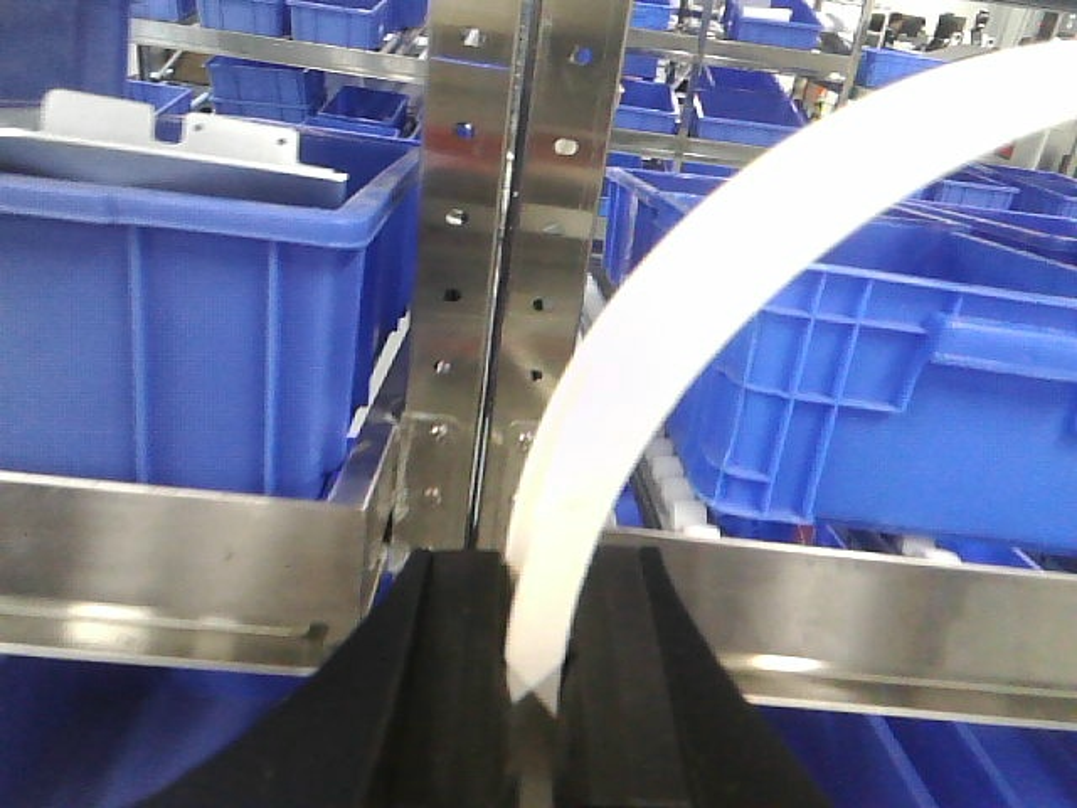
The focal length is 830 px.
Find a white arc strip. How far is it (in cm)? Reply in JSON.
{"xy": [562, 505], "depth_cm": 9.7}
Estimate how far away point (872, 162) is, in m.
0.090
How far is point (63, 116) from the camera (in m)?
0.423
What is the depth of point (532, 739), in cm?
9.1
